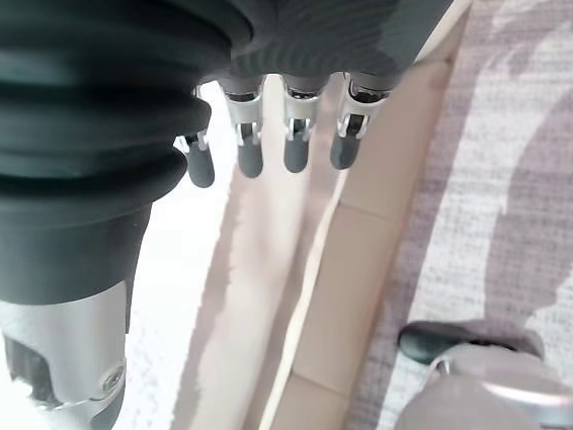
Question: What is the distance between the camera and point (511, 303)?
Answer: Close to 55 cm.

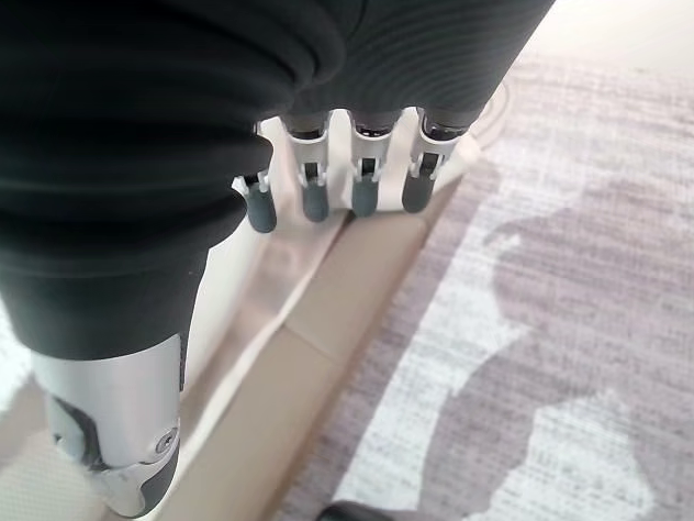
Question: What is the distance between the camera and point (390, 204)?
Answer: Close to 44 cm.

